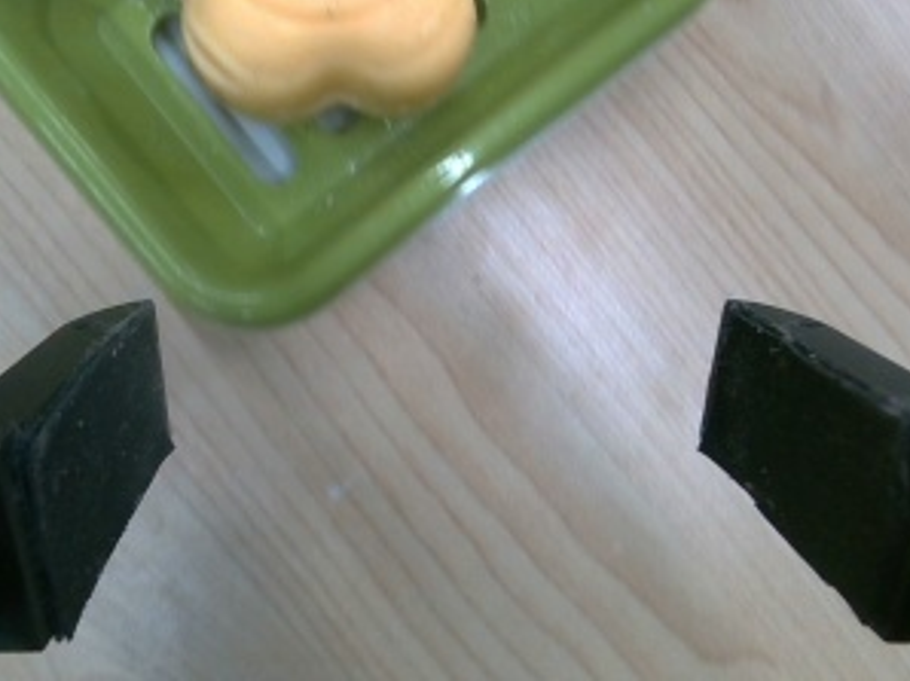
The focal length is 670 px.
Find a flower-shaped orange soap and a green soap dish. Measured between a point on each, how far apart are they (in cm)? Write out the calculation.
Flower-shaped orange soap: pixel (325, 29), depth: about 10.9 cm
Green soap dish: pixel (258, 215), depth: about 13.7 cm
Difference in the image plane: about 3.2 cm
Depth difference = 13.7 - 10.9 = 2.8 cm
Total distance = sqrt(difference in the image plane^2 + depth difference^2) = sqrt(3.2^2 + 2.8^2) = 4.3 cm
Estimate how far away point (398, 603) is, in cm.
15.9
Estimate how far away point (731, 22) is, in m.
0.156
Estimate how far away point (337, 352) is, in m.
0.154
